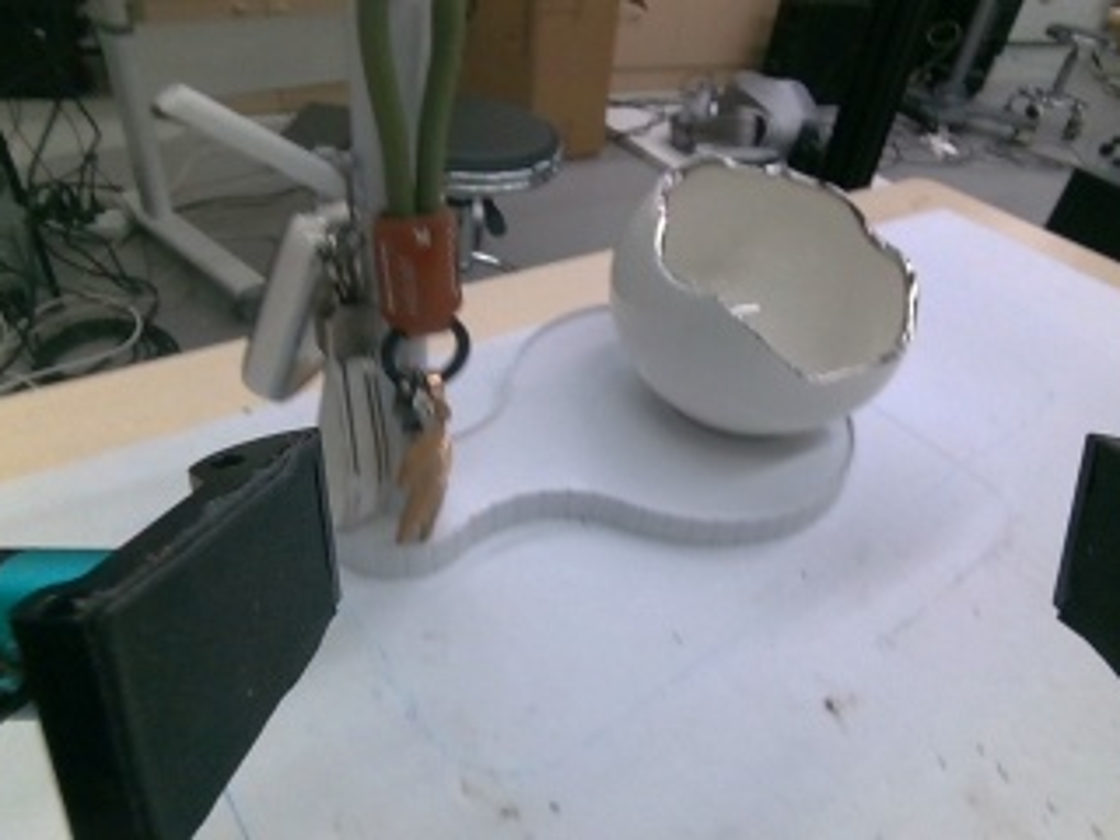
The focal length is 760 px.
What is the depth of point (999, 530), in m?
0.347
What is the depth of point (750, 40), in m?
3.276
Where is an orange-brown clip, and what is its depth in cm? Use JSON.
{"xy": [414, 271], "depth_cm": 20.6}
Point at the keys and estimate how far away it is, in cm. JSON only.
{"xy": [425, 470], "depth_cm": 25.2}
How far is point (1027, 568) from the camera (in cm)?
32.9
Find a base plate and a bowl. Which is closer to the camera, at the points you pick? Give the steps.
Base plate: pixel (666, 502), depth ≈ 31.0 cm
Bowl: pixel (764, 299), depth ≈ 38.6 cm
Comparison: 31.0 < 38.6
Closer: base plate
